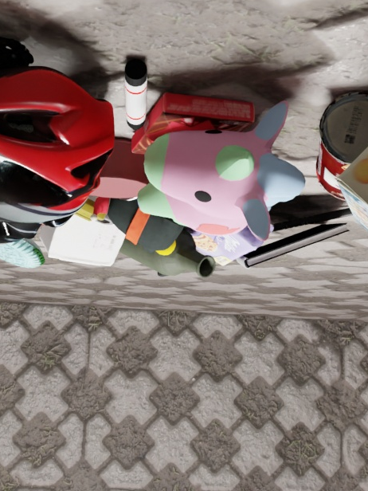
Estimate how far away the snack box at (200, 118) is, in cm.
73.1
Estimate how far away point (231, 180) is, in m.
0.64
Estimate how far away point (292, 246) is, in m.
1.08
